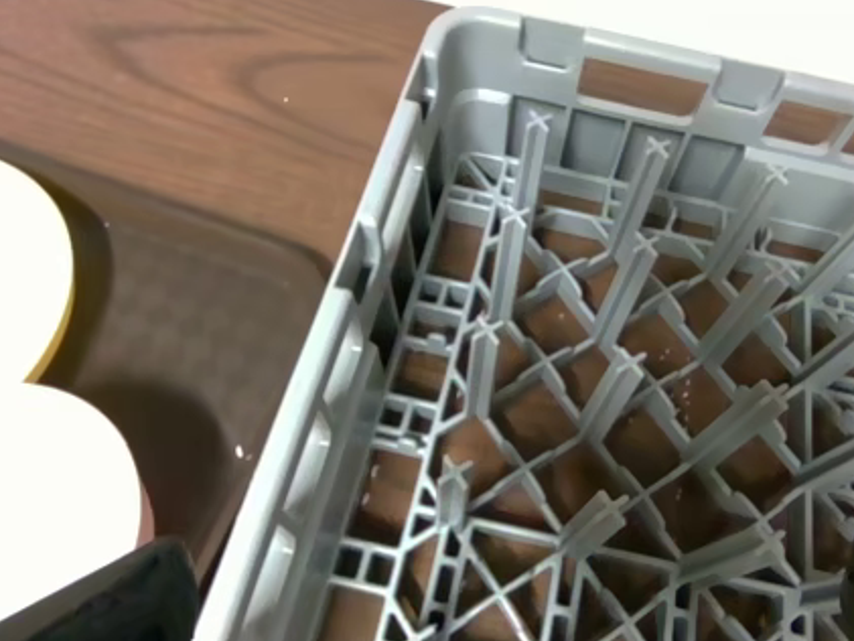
left/right shift for the rack seen at (676, 396):
Right 0.083 metres.
the pink-edged bowl seen at (3, 506) left-right relation to gripper:
Left.
approach-axis distance from fingertips to the rack seen at (676, 396):
0.215 metres.
